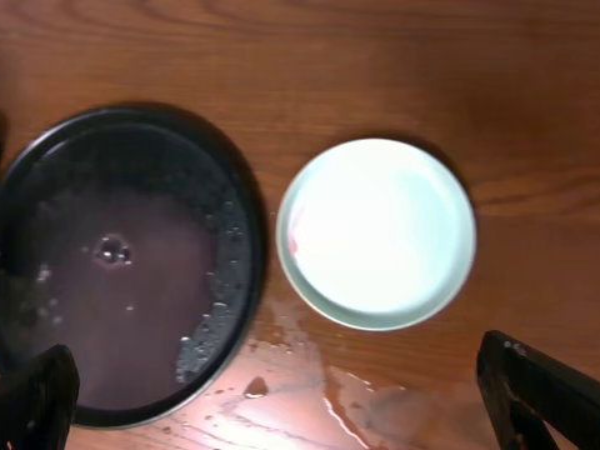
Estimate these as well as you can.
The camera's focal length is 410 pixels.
The camera's distance to point (294, 128) comes out to 45.8 cm.
The estimated depth of point (24, 256) from the camera is 46.8 cm.
From where the picture was taken, point (90, 28) is about 50.7 cm away.
Seen from the camera, point (376, 75) lies at a depth of 45.6 cm.
Point (438, 25) is at a depth of 45.6 cm.
Point (109, 86) is at a depth of 49.2 cm.
The estimated depth of point (13, 26) from the camera is 52.2 cm.
Point (90, 28) and point (109, 86) are 9.2 cm apart.
